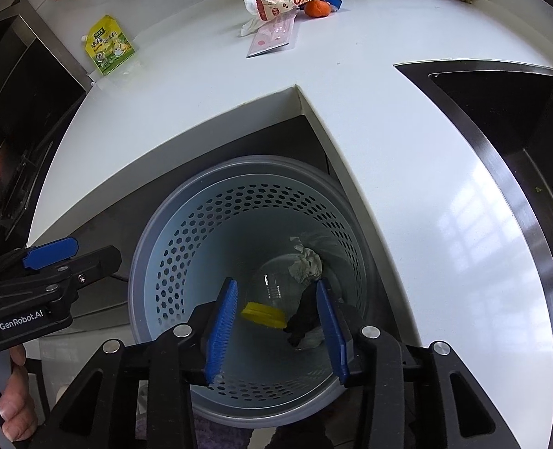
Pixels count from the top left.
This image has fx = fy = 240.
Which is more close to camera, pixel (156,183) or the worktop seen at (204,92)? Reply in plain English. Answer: Between pixel (156,183) and the worktop seen at (204,92), the lens is nearest to the worktop seen at (204,92).
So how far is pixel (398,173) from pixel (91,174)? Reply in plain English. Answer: The actual distance between pixel (398,173) and pixel (91,174) is close to 0.320 m.
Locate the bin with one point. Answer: (181,218)
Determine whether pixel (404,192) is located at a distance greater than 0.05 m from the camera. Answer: yes
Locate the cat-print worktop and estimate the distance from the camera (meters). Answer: No cat-print worktop in view, so I can't say.
